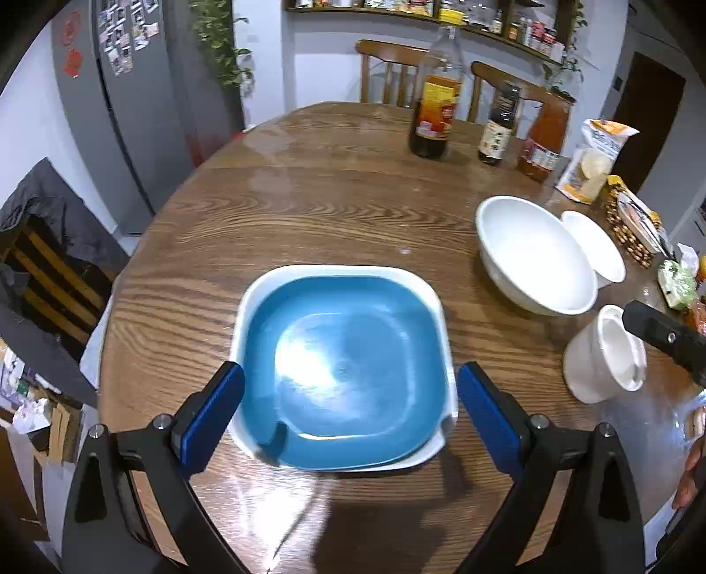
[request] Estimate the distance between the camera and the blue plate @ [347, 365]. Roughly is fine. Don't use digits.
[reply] Eighteen centimetres
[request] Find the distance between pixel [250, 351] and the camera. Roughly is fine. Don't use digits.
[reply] Seventeen centimetres
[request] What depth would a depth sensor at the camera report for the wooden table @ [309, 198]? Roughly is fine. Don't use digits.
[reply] Thirty centimetres
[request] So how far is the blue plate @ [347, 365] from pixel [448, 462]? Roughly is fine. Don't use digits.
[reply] Ten centimetres
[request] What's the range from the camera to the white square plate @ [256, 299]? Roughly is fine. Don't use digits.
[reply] Eighteen centimetres
